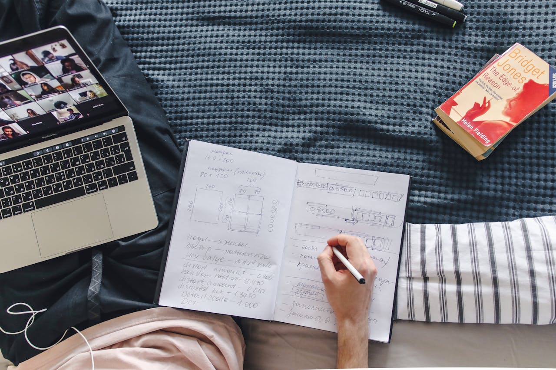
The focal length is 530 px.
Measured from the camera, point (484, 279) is 86.2 cm away.
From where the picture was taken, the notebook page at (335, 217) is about 92.0 cm away.
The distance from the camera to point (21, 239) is 88.5 cm.
